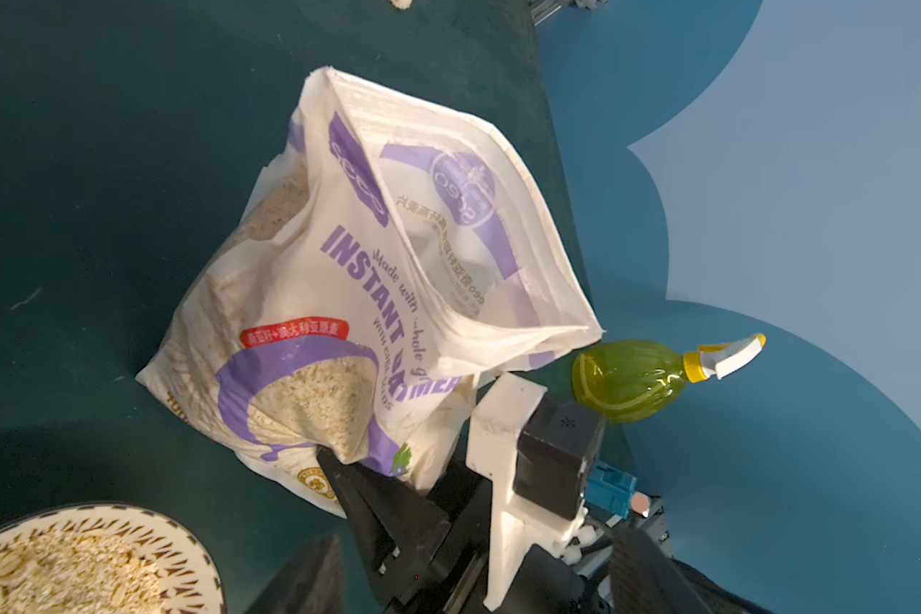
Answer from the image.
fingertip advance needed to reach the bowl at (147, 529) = 6.9 centimeters
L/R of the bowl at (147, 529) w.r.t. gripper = Left
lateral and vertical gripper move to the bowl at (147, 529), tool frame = 13.7 centimeters to the left; 9.5 centimeters down
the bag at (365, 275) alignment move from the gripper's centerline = 3.8 centimeters to the left; 1.1 centimeters up
